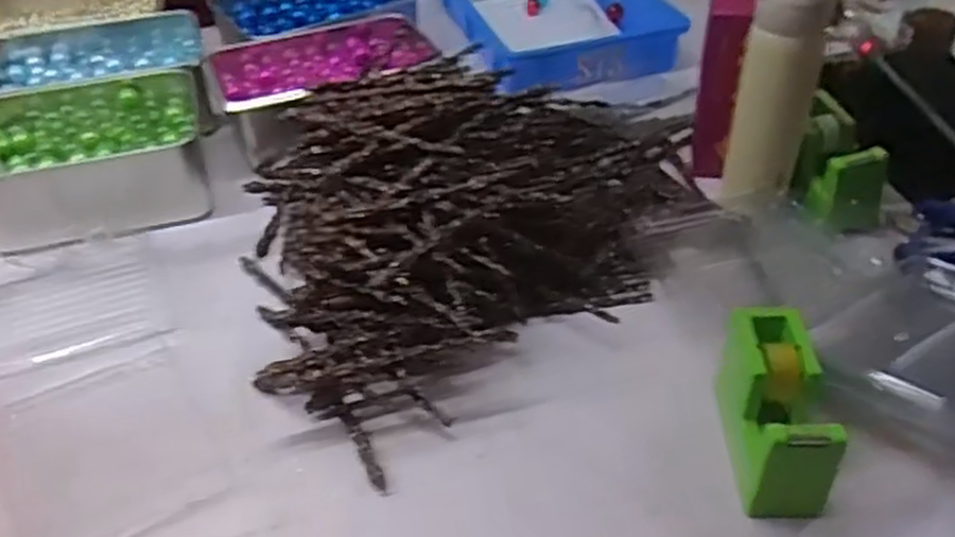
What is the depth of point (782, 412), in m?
0.53
